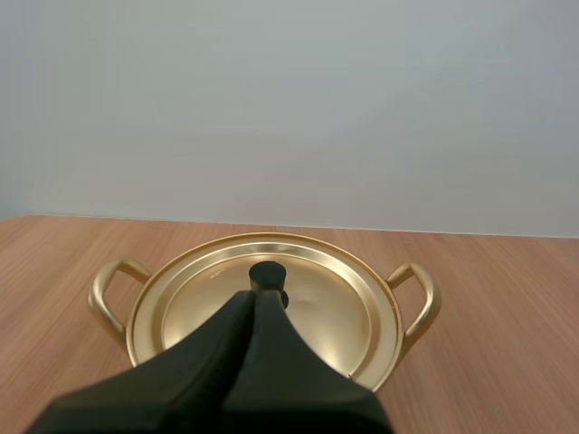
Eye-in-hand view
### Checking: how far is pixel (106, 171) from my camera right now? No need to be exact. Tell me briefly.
Roughly 41 cm.

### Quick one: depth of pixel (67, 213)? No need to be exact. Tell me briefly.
Looks like 44 cm.

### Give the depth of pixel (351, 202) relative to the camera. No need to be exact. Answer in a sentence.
Pixel (351, 202) sits about 43 cm away.

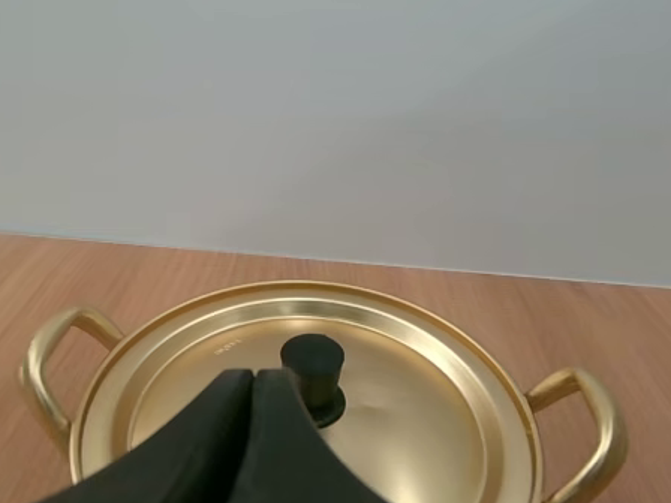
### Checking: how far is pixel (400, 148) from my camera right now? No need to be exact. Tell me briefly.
Roughly 40 cm.

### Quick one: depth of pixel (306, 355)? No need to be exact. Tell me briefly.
Looks like 21 cm.

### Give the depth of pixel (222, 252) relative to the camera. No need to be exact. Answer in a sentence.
Pixel (222, 252) sits about 44 cm away.

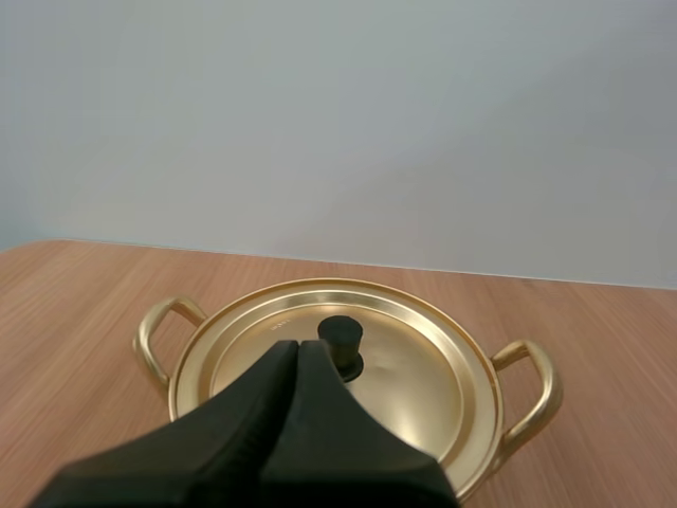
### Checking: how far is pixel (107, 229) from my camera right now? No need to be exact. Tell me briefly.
Roughly 44 cm.

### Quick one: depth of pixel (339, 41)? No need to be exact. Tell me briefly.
Looks like 34 cm.

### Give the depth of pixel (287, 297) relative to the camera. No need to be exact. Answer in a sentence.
Pixel (287, 297) sits about 27 cm away.

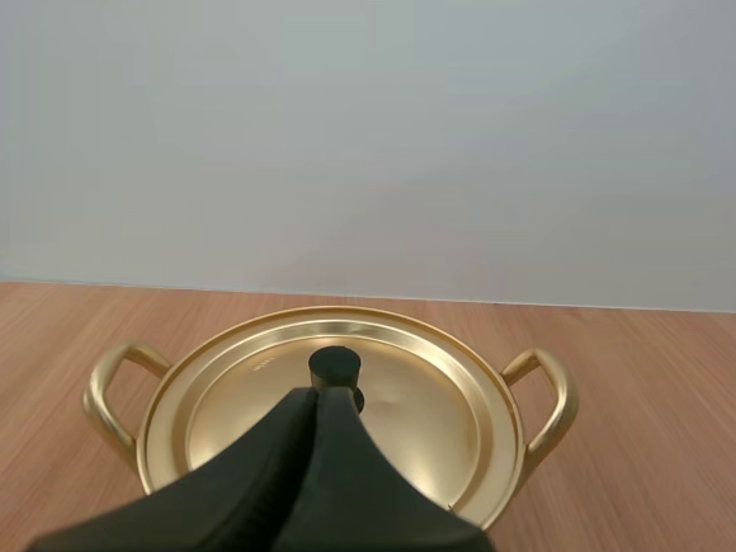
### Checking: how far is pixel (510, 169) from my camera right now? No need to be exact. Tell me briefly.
Roughly 39 cm.

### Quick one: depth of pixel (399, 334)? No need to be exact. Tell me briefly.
Looks like 28 cm.

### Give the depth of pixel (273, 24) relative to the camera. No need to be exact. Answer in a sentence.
Pixel (273, 24) sits about 34 cm away.

